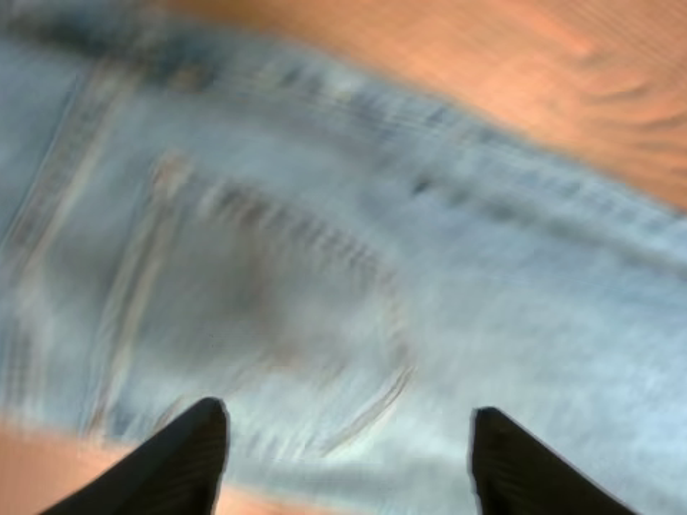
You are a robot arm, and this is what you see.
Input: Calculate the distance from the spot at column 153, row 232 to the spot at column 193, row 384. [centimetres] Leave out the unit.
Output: 9.0
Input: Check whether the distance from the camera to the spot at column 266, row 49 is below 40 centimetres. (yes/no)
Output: Yes.
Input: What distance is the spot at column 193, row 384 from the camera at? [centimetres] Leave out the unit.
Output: 26.9
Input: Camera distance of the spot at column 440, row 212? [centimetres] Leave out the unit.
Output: 25.7
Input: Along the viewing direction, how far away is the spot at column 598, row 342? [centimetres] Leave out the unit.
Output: 28.5
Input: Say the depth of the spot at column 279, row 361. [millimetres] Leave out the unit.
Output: 270
